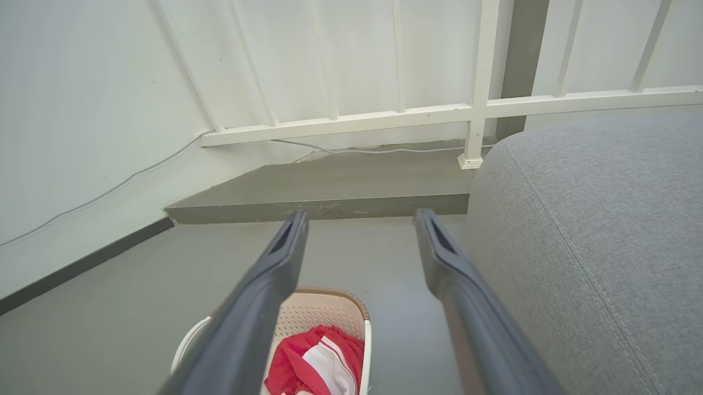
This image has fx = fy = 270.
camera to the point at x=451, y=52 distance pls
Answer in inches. It's about 33.3 in away.
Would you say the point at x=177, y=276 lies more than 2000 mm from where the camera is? No.
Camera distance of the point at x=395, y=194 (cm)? Its depth is about 75.0 cm.
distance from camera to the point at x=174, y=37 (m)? Approximately 0.697 m.
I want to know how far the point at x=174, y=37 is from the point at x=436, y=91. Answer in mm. It's about 800 mm.
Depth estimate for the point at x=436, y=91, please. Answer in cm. It's roughly 92.1 cm from the lens.
